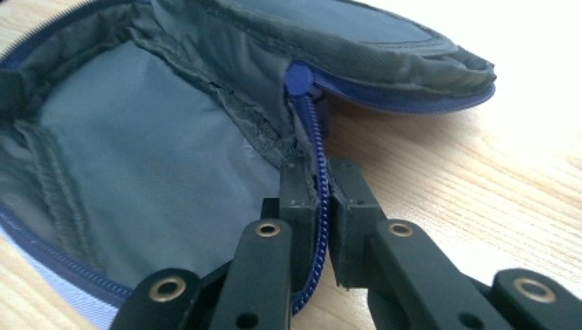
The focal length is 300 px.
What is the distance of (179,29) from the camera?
186mm

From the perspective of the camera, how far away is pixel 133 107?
0.584 feet

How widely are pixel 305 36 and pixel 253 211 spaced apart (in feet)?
0.194

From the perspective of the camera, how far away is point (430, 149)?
0.141 metres

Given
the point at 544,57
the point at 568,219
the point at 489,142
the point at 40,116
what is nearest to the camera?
the point at 568,219

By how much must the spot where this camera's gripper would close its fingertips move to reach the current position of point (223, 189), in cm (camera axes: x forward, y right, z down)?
(0.5, -3.5, 0.3)

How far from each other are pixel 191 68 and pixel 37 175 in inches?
3.95

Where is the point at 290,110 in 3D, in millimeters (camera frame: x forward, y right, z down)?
(103, 0, -19)

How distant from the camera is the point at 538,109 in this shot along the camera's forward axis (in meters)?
0.143

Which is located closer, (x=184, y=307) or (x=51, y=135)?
(x=184, y=307)

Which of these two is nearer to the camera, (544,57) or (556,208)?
(556,208)

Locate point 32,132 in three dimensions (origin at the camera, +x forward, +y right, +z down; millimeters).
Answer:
(175, -153, -19)

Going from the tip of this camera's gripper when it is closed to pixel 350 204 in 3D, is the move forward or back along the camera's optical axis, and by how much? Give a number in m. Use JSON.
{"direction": "back", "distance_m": 0.035}

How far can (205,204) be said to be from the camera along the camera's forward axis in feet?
0.376

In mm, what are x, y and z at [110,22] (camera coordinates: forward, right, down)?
(200, -121, -96)

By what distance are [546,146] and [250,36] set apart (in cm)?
13.7

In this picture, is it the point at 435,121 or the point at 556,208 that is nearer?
the point at 556,208

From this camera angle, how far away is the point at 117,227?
118mm

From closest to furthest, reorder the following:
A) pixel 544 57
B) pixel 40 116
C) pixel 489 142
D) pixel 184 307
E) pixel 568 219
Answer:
pixel 184 307 < pixel 568 219 < pixel 489 142 < pixel 544 57 < pixel 40 116

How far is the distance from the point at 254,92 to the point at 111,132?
0.095m

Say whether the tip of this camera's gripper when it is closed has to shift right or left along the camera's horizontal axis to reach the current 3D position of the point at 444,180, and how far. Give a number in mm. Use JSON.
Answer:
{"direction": "right", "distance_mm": 59}

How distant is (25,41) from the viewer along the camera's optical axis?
0.591 ft

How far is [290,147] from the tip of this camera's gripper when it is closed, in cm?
1.7

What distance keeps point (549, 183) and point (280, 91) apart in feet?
0.387

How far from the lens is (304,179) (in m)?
0.091

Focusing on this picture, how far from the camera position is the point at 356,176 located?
91 millimetres

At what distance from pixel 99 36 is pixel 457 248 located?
24.5 cm
